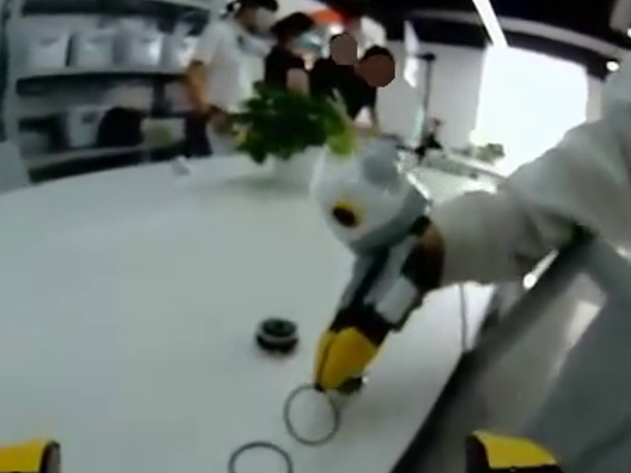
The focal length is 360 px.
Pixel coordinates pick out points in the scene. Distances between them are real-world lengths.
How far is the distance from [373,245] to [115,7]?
265.8 cm

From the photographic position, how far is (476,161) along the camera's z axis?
401.5 centimetres

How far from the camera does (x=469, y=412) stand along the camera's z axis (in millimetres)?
291

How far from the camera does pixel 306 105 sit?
0.918 m

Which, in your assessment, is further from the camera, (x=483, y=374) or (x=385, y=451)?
(x=483, y=374)

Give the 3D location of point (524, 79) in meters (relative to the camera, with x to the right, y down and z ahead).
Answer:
(3.020, -2.259, 4.201)

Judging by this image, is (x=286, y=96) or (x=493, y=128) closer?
(x=286, y=96)

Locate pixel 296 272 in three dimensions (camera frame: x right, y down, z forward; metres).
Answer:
(-0.026, 0.051, 0.515)

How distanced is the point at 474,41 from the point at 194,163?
16.460ft

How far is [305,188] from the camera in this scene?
103.5 centimetres

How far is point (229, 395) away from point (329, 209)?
0.176 m

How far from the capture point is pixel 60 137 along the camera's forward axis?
197.8 centimetres

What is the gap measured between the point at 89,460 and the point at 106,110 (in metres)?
2.406

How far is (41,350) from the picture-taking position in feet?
0.886

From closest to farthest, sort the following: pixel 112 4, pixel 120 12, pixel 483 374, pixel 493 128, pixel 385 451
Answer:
pixel 385 451 < pixel 483 374 < pixel 112 4 < pixel 120 12 < pixel 493 128

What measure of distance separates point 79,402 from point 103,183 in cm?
87.5

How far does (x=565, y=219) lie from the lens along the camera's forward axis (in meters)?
0.294

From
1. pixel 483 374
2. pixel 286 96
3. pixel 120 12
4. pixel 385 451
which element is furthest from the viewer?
pixel 120 12

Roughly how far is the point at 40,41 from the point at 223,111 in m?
1.227

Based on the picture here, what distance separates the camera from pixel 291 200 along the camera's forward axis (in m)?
0.893

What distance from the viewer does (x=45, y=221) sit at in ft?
1.974

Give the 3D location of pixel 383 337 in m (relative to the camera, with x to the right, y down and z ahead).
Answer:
(0.051, 0.072, 0.256)

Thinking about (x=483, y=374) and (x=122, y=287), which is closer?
(x=483, y=374)
